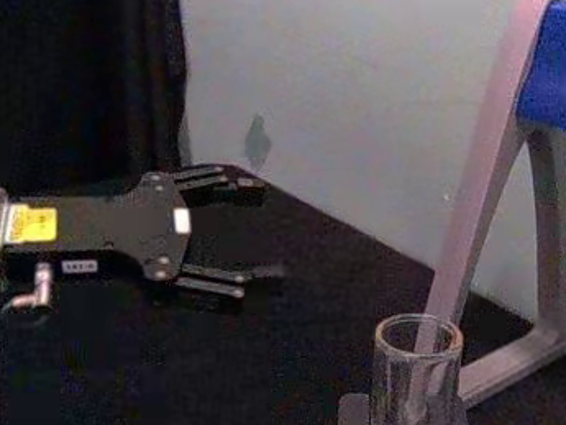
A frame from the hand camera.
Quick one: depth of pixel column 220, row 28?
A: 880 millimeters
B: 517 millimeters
A
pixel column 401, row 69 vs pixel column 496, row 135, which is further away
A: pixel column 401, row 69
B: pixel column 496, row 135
A
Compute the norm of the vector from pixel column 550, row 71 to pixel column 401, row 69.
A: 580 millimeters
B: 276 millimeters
B
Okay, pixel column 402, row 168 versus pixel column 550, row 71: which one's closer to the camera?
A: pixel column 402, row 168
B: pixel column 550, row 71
B
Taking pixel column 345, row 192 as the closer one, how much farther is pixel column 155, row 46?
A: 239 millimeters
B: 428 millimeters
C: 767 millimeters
A
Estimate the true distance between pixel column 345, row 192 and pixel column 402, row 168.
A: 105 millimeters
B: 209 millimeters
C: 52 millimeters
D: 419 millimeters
A
